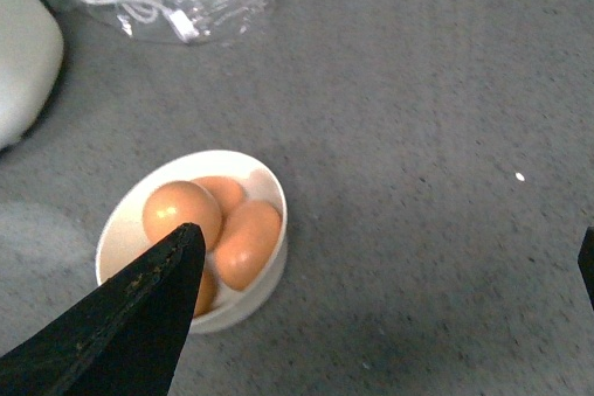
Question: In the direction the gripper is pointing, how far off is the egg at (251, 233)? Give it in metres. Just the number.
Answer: 0.133

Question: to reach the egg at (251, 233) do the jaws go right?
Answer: No

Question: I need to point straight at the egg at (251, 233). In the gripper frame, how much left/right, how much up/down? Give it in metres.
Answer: left: 0.063 / down: 0.119

